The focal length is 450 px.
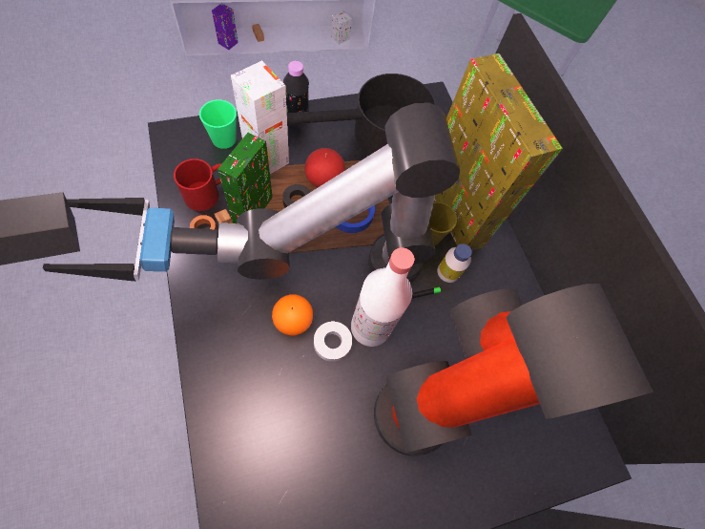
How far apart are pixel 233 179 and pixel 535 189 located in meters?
0.71

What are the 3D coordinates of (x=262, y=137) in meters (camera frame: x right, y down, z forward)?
(-0.170, -0.240, 0.851)

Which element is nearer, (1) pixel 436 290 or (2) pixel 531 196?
(1) pixel 436 290

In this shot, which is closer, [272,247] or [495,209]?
[272,247]

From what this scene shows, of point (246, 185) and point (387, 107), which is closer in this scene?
point (246, 185)

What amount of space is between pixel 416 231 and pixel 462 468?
406 mm

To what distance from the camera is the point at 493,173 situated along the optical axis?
29.20 inches

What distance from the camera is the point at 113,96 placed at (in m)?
2.02

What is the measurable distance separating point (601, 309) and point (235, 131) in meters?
0.79

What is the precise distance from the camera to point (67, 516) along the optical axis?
1.35 m

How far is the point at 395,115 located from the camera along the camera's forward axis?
0.57 m

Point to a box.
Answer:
(263, 110)

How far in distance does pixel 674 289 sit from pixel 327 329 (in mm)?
600

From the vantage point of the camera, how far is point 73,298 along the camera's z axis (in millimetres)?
1627

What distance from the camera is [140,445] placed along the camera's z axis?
1452 mm

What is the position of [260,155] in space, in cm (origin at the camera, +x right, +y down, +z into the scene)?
(-16.0, -19.1, 78.5)

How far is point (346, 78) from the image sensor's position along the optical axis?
2207 millimetres

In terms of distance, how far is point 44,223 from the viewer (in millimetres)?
623

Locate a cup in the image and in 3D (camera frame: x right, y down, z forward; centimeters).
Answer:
[219,117], at (-28.6, -31.7, 97.1)
